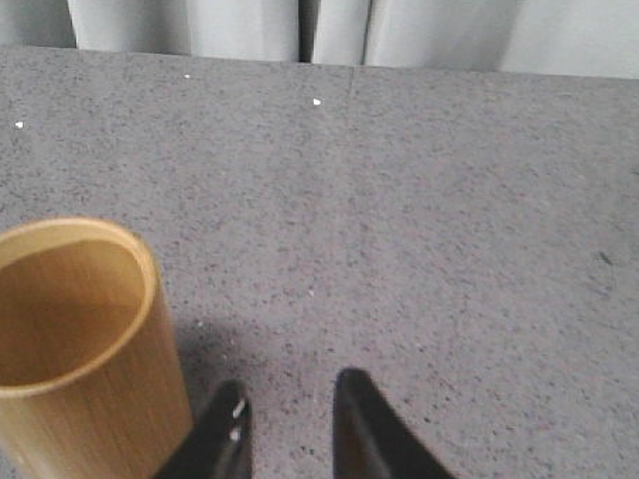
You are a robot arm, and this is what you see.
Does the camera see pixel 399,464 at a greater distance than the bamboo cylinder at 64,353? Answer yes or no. No
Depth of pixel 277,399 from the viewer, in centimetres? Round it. About 37 cm
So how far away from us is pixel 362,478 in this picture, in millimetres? About 83 mm
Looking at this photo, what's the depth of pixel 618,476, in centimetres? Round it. About 35 cm
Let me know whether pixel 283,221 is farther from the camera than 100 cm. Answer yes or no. No
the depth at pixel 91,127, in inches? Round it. About 20 in
